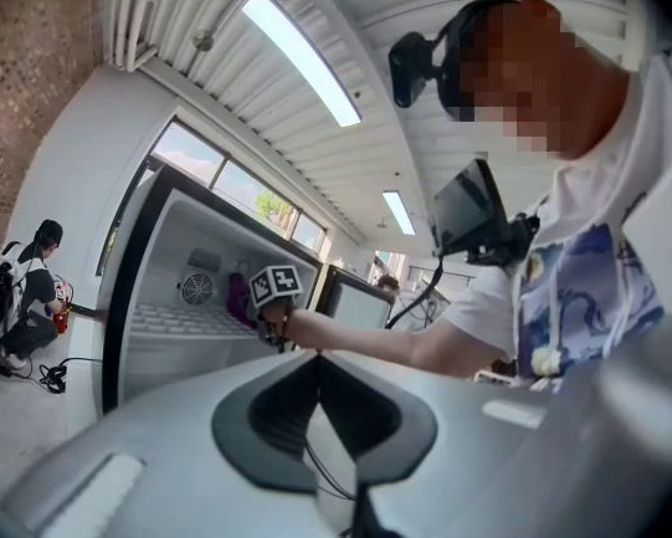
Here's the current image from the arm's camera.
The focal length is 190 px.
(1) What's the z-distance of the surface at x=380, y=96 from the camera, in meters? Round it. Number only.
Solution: 1.1
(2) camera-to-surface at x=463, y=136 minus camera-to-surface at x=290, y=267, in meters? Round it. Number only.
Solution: 1.0
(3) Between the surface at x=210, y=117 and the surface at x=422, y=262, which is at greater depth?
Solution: surface at x=422, y=262
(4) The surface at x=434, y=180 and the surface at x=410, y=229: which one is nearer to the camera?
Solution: surface at x=434, y=180
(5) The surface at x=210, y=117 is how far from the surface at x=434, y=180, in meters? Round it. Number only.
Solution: 2.9
